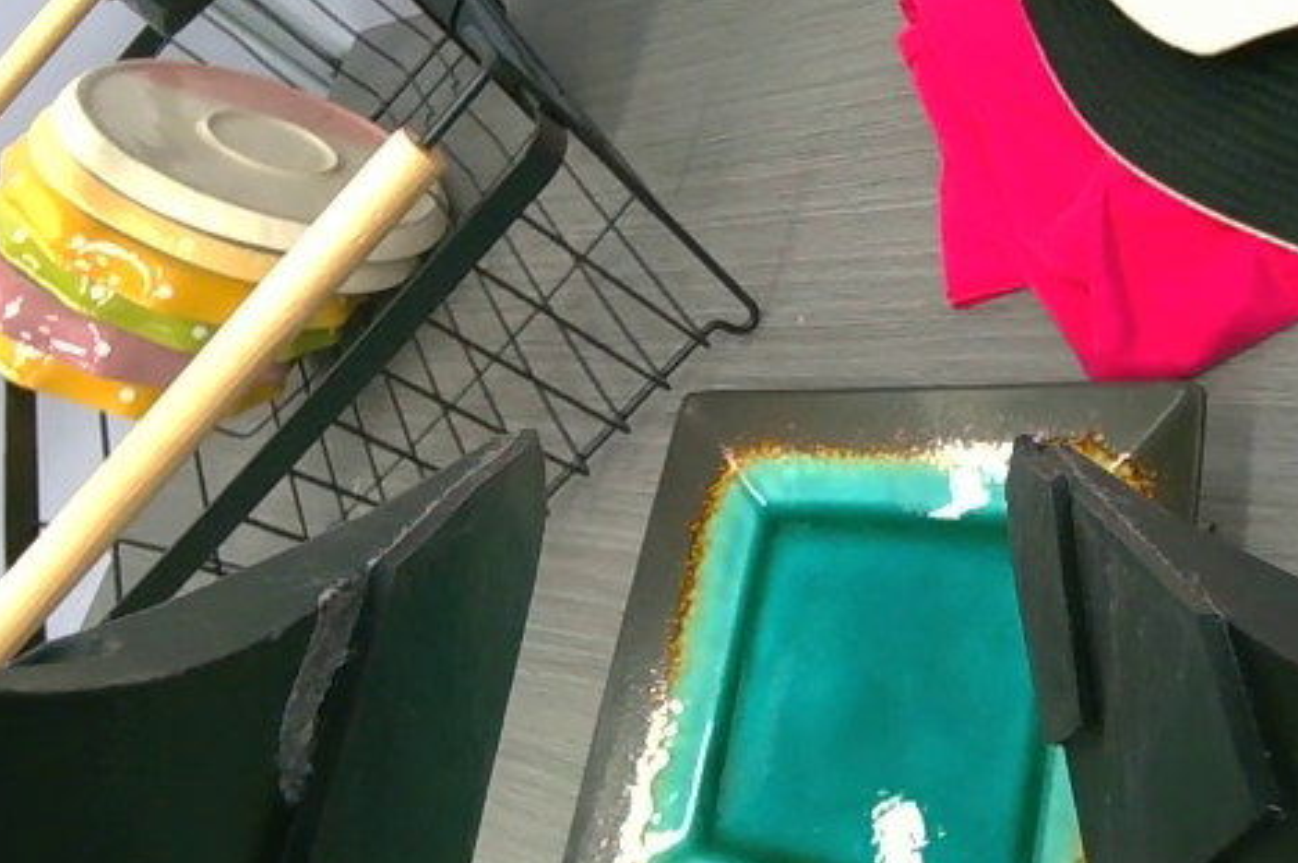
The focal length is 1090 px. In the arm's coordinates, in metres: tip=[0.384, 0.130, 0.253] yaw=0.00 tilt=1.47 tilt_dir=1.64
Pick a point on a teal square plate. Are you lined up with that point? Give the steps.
Teal square plate: at (826, 811)
Where the gripper would land if lowered straight down: (1209, 774)
Error right in the image: about -0.116 m
Error up in the image: about -0.003 m
Image right, in the arm's axes = (cos(yaw), sin(yaw)) = (cos(0.00), sin(0.00)) = (1.000, 0.000)
Image up, in the arm's axes = (-sin(yaw), cos(yaw)) = (0.000, 1.000)
Move = error right * image right + error up * image up = -0.116 * (1.000, 0.000) + (-0.003) * (0.000, 1.000) = (-0.116, -0.003) m
Goal = tip + move = (0.384, 0.130) + (-0.116, -0.003) = (0.268, 0.127) m
Length of the move = sqrt((-0.116)^2 + (-0.003)^2) = 0.116 m
Lined up (within 0.02 m)? 0.116 >= 0.02, so no
